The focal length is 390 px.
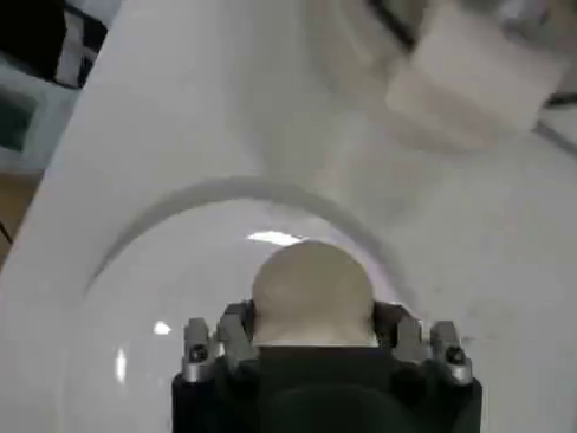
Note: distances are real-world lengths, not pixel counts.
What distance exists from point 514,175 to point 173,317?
1.292ft

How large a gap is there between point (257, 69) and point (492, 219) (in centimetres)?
30.0

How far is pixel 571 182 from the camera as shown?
0.442 meters

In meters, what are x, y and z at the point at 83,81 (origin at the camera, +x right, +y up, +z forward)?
(-0.470, 0.309, 0.904)

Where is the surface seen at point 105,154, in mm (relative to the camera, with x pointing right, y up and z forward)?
(-175, 59, 378)

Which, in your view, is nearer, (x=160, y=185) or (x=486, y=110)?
(x=486, y=110)

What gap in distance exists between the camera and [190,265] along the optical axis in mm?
367

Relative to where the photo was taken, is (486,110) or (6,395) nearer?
(486,110)

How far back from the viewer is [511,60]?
21.5 cm

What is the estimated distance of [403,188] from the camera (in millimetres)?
415

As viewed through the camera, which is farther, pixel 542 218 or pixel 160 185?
pixel 542 218

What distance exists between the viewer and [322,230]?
0.373 metres

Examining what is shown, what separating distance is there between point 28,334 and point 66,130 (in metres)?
0.191

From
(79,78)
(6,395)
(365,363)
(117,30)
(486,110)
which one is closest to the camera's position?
(365,363)

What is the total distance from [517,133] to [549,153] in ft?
0.904

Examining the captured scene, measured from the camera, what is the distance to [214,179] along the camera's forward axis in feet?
1.279

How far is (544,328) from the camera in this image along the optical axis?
42.3cm

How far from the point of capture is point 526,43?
8.39 inches

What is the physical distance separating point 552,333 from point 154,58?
1.689 feet

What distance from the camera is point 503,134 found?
23.2 cm

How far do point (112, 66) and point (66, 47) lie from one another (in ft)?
2.100

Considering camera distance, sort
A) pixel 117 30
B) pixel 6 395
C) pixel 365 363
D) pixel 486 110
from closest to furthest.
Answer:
pixel 365 363 → pixel 486 110 → pixel 6 395 → pixel 117 30

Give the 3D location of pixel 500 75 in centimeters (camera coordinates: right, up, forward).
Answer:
(11.8, 7.8, 21.6)
